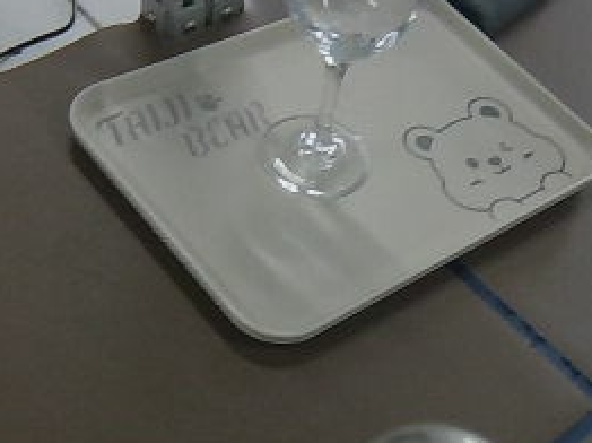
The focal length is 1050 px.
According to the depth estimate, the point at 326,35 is 550 millimetres from the camera.
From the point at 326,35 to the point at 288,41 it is 143 millimetres.
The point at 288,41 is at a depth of 691 millimetres.
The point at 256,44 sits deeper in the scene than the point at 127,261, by 151 millimetres.
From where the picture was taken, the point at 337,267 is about 565 millimetres away.
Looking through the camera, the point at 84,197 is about 557 millimetres away.
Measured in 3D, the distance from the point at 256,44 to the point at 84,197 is 181 millimetres.
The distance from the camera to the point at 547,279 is 586 millimetres.
